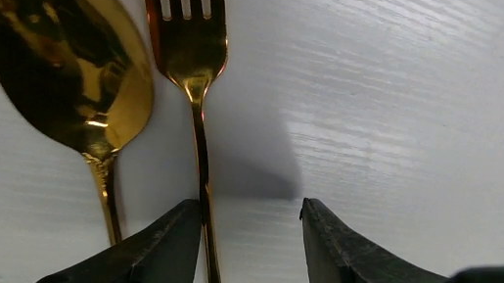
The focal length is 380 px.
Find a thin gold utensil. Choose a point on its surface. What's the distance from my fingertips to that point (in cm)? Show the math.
Where the fingertips would meet: at (250, 205), depth ~ 14.9 cm
Thin gold utensil: at (64, 44), depth ~ 9.6 cm
Forward = object depth - fingertip depth = 9.6 - 14.9 = -5.3 cm
Right of the fingertips ~ -4.5 cm
Down from the fingertips ~ -4.6 cm
Distance = sqrt(forward**2 + right**2 + down**2) = sqrt((-5.3)**2 + (-4.5)**2 + (-4.6)**2) = 8.3 cm
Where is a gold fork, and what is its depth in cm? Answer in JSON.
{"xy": [190, 45], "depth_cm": 11.6}
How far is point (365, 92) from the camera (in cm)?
13.8
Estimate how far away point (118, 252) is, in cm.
9.2
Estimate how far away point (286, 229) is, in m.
0.161
